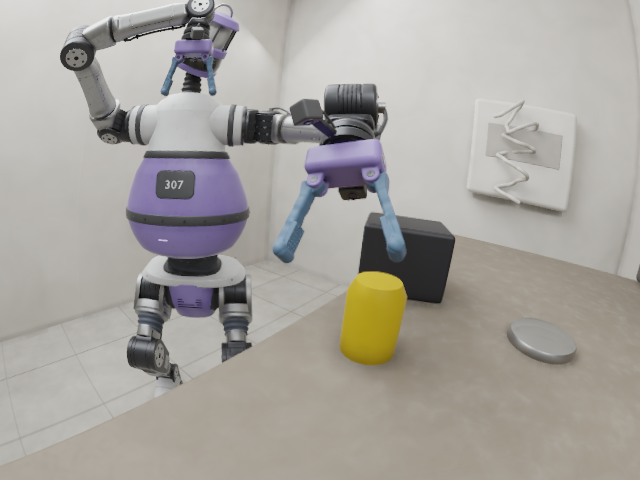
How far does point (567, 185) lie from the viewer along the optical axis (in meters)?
1.439

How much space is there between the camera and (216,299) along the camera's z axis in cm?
108.5

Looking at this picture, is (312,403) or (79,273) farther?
(79,273)

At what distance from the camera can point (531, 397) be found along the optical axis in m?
0.338

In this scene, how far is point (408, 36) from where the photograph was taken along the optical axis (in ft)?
6.282

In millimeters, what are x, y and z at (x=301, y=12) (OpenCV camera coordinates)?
(-175, -2153, 2365)

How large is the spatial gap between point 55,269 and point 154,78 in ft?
4.492

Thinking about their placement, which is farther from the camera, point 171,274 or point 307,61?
point 307,61

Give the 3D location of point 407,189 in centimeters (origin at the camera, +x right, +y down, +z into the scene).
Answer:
(63.9, -36.9, 217.3)

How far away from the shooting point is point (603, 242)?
1419 millimetres

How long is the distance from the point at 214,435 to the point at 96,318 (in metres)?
1.902

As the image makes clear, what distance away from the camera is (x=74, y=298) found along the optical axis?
150.3cm

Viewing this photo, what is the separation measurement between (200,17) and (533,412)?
0.960m

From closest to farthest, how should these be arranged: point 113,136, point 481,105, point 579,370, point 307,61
point 579,370, point 113,136, point 481,105, point 307,61

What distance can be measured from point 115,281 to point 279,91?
214.3 centimetres

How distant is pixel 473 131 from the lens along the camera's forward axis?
68.37 inches

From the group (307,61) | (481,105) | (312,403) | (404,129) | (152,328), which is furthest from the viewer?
(307,61)

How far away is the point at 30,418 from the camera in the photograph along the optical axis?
73.2 centimetres

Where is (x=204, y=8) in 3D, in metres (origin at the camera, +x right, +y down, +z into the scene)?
(-0.261, -0.522, 0.524)

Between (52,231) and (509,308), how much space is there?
2.146 meters

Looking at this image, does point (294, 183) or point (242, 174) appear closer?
point (242, 174)

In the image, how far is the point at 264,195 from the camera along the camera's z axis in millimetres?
2833

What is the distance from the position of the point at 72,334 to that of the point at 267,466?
185.2cm
